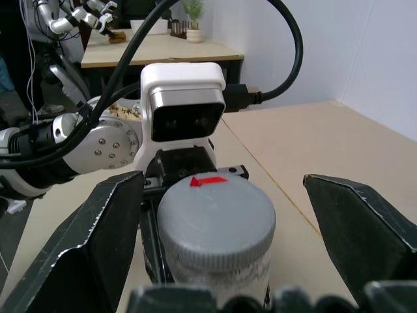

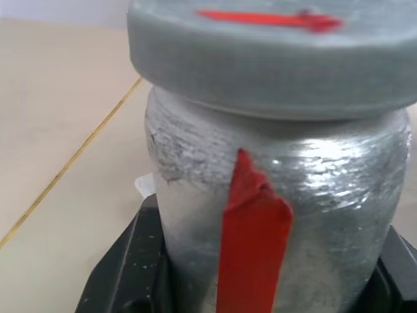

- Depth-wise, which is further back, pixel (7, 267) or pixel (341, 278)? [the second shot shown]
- pixel (7, 267)
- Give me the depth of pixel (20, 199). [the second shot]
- about 301mm
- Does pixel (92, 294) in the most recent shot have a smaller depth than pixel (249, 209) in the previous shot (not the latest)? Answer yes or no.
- yes
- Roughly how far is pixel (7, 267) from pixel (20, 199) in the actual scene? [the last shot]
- about 71mm
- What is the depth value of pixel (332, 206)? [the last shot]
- about 54mm
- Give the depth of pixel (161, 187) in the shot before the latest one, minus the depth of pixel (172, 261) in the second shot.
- 82mm
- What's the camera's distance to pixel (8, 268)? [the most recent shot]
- about 245mm
